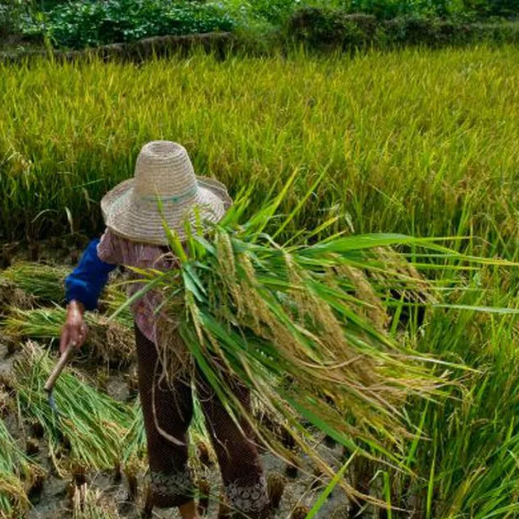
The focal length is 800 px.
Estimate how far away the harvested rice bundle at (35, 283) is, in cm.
268.0
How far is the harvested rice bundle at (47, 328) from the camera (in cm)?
238.1
